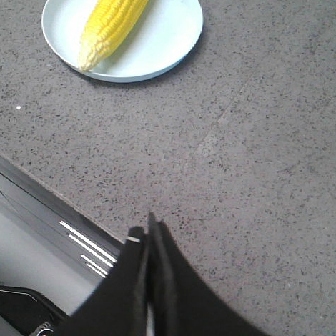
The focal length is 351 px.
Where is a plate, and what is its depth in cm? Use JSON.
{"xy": [170, 36], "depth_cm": 41.9}
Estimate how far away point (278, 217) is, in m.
0.316
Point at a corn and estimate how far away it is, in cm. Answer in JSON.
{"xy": [113, 22], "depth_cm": 36.8}
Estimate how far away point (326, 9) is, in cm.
45.0
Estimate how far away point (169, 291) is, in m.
0.075
